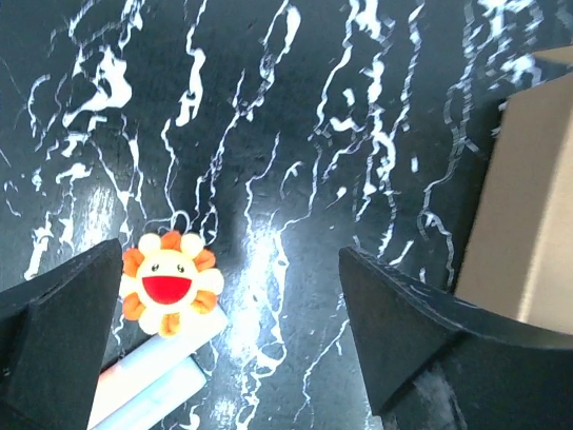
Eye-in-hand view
range to the paper box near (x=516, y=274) - 25.0cm
the paper box horizontal side vs hand - Right
